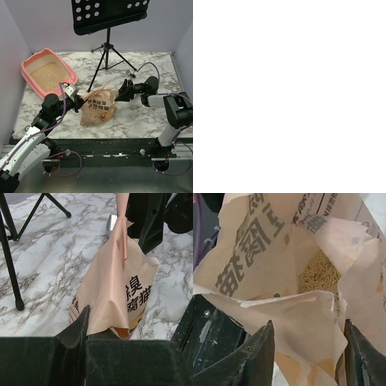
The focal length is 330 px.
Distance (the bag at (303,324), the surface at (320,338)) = 11 mm
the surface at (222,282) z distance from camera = 156 mm
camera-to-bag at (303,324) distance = 154 mm
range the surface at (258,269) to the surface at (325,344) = 51 mm
